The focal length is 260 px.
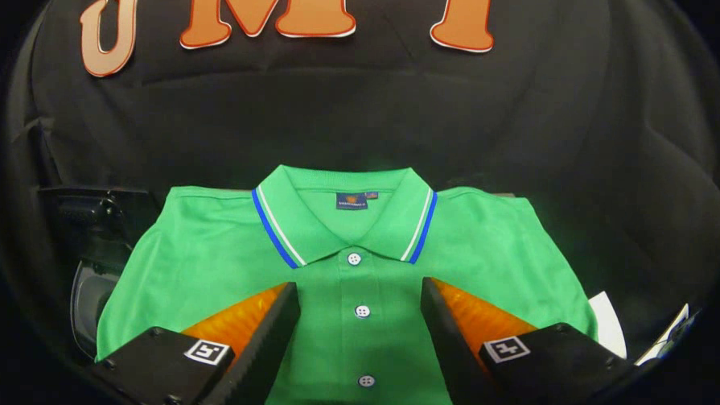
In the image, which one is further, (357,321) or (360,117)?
(360,117)

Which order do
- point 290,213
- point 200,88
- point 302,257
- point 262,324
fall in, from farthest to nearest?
point 200,88
point 290,213
point 302,257
point 262,324

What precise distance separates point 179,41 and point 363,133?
1.613ft

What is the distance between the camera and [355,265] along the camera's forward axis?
182mm

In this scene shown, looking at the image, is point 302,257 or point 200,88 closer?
point 302,257

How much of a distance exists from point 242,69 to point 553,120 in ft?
2.631

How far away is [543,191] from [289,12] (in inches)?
37.08

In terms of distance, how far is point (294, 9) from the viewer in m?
0.354

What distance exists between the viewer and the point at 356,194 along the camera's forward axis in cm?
25.1

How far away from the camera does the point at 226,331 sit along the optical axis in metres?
0.093

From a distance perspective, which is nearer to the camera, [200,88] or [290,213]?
[290,213]

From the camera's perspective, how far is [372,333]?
14.3 cm

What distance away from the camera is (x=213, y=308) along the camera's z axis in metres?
0.142

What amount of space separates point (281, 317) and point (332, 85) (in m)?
0.498

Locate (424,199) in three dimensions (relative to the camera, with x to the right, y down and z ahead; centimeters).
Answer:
(5.7, -0.3, 22.9)

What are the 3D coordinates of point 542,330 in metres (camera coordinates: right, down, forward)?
(0.071, 0.060, 0.072)

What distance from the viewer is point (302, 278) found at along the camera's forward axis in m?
0.171

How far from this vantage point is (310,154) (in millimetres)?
595

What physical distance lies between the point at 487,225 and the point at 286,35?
0.500 meters

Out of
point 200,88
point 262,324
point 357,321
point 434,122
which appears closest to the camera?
point 262,324

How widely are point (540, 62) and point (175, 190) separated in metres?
0.776

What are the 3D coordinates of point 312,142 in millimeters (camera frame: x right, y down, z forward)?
(-108, -153, 575)

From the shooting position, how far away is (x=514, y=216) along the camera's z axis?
0.228 m
